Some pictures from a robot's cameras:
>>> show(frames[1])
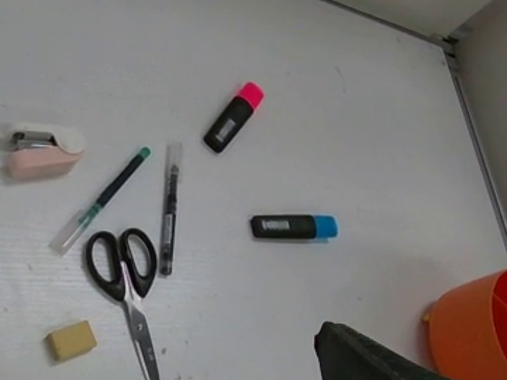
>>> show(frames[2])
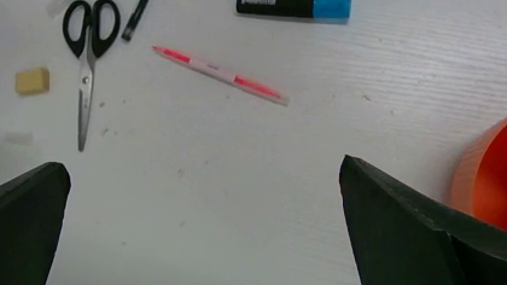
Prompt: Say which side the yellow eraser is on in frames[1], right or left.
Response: left

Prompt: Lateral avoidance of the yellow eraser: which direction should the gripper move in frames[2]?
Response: right

